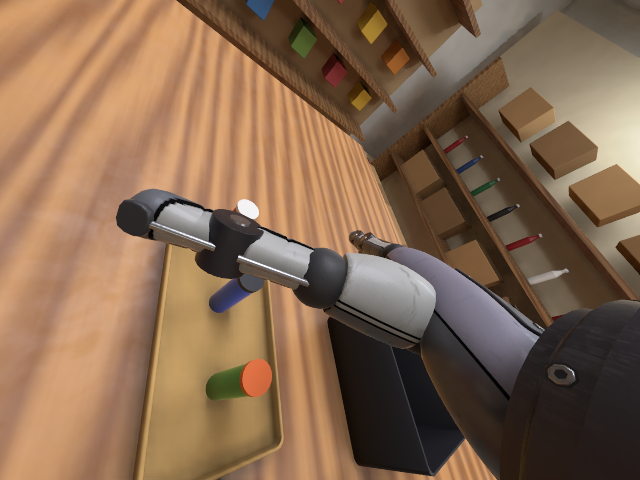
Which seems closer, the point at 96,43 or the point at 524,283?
the point at 96,43

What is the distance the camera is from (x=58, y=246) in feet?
0.712

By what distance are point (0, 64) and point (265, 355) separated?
44.5 cm

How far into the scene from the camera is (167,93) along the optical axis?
402mm

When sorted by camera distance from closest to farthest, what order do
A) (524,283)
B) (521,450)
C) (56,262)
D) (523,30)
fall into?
(521,450) → (56,262) → (524,283) → (523,30)

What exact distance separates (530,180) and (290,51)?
100.02 inches

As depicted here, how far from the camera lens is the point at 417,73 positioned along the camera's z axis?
3.115 metres

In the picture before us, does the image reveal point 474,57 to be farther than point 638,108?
Yes

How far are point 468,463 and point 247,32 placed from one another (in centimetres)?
270.9

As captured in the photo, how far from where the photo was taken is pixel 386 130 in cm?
382.5

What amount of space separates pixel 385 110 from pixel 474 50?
1236 mm

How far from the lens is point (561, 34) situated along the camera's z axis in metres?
2.518

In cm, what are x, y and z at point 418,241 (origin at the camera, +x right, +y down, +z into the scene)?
(136.9, 2.1, 320.8)

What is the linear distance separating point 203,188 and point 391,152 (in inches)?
134.20

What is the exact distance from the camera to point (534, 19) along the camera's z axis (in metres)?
2.820

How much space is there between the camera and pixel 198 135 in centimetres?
40.5

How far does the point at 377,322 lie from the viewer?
0.218ft

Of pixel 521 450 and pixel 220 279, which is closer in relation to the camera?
pixel 521 450

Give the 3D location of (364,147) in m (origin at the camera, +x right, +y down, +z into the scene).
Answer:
(0.781, -1.623, 4.048)

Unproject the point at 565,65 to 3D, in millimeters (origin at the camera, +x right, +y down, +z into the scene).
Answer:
(2595, -1845, 2440)

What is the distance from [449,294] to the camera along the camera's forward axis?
7.0 cm

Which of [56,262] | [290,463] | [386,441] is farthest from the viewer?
[386,441]

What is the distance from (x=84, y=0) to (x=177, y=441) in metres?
0.646
